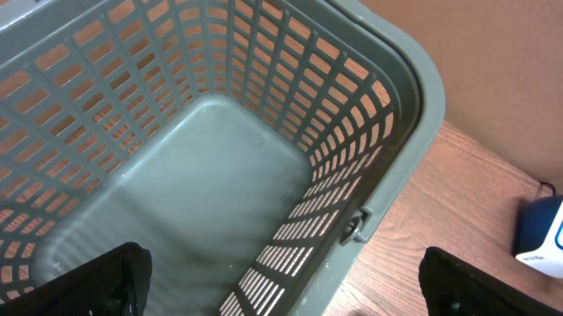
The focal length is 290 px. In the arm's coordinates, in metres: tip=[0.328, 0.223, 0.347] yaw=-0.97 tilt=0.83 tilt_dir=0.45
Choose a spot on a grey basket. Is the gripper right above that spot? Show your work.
Grey basket: pixel (220, 124)
Spot straight below the gripper: (239, 264)
Gap right in the picture: about -0.046 m
Gap up in the picture: about 0.214 m
Picture right, in the arm's axes = (cos(yaw), sin(yaw)) = (cos(-0.97), sin(-0.97)) = (0.565, -0.825)
Picture up, in the arm's axes = (-sin(yaw), cos(yaw)) = (0.825, 0.565)
Move = gap right * picture right + gap up * picture up = -0.046 * (0.565, -0.825) + 0.214 * (0.825, 0.565) = (0.151, 0.159) m
Target = tip + move = (0.328, 0.223) + (0.151, 0.159) = (0.479, 0.382) m
Length of the move = sqrt(0.151^2 + 0.159^2) = 0.219 m
Lined up (within 0.02 m)? 0.219 >= 0.02, so no
